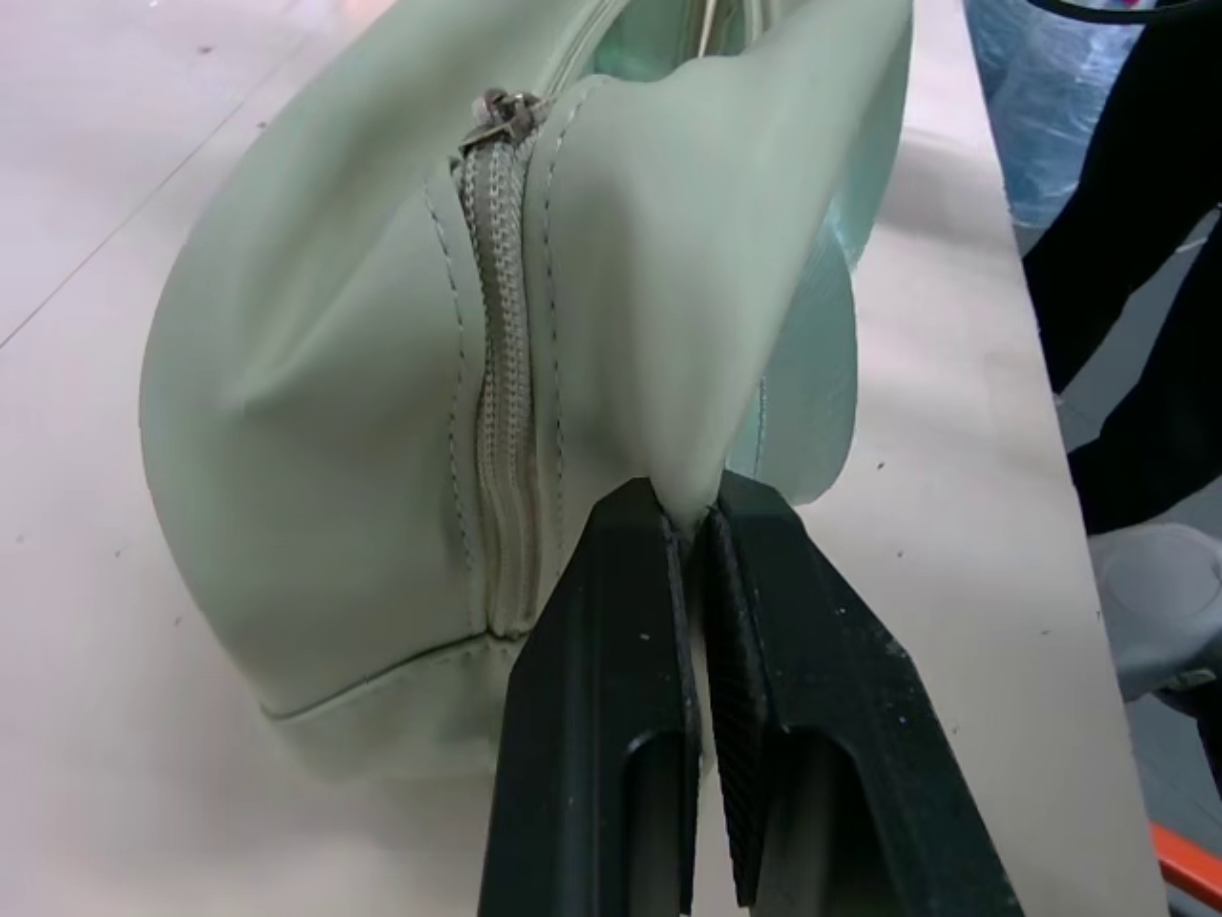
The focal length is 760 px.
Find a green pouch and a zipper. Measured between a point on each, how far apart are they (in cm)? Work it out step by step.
Green pouch: pixel (440, 325), depth ≈ 9.0 cm
Zipper: pixel (489, 172), depth ≈ 9.0 cm
Gap across the image ≈ 1.9 cm
Depth gap = 9.0 − 9.0 = 0.0 cm
Distance = √(gap across the image² + depth gap²) = √(1.9² + 0.0²) = 1.9 cm
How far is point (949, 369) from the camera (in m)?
0.295
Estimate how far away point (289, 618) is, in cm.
10.7
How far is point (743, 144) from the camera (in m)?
0.089
